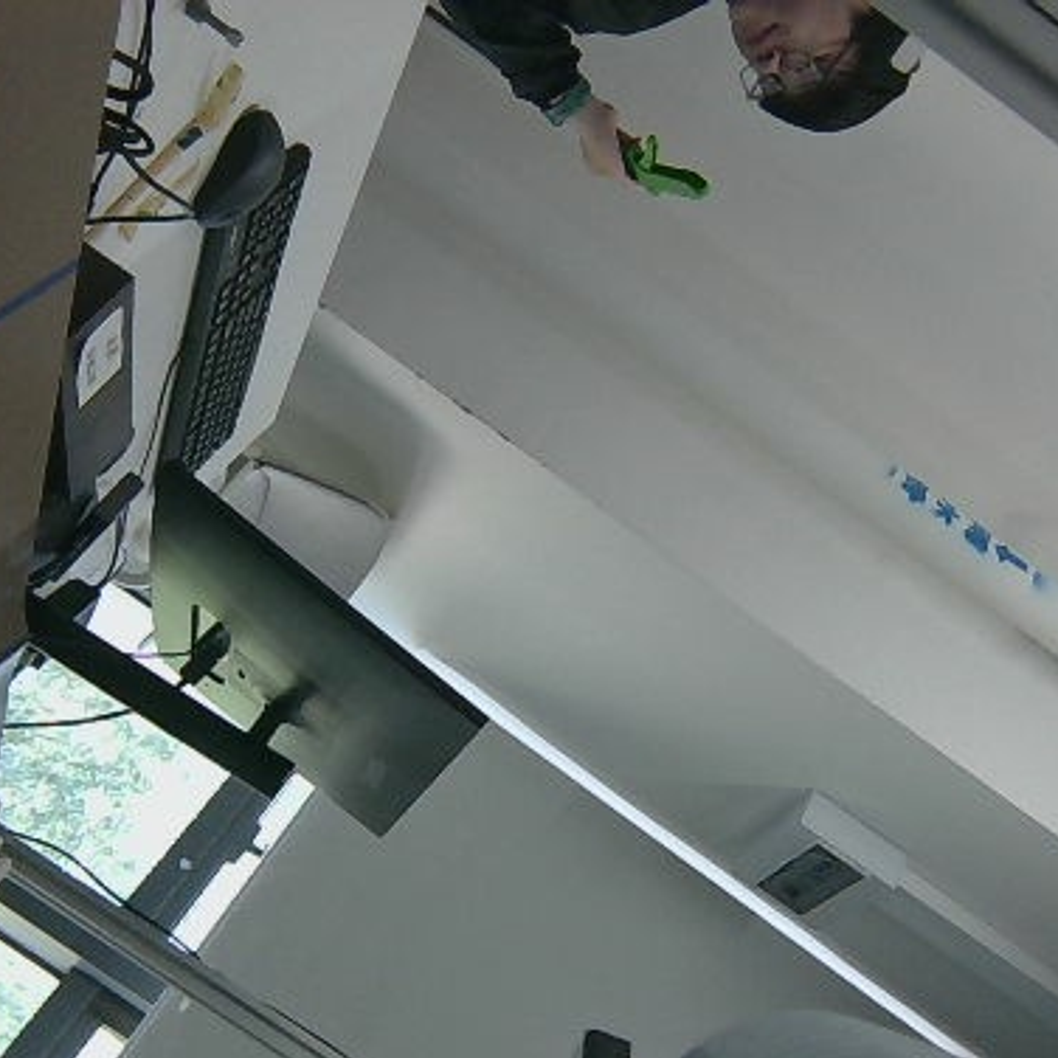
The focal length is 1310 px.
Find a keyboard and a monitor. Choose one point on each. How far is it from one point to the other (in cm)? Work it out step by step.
Keyboard: at (243, 254), depth ≈ 121.6 cm
Monitor: at (310, 676), depth ≈ 112.3 cm
Offset across the image ≈ 40.1 cm
Depth offset = 121.6 − 112.3 = 9.3 cm
Distance = √(offset across the image² + depth offset²) = √(40.1² + 9.3²) = 41.2 cm
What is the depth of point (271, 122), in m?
1.08
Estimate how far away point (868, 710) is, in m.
2.45
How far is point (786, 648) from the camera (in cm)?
242.7
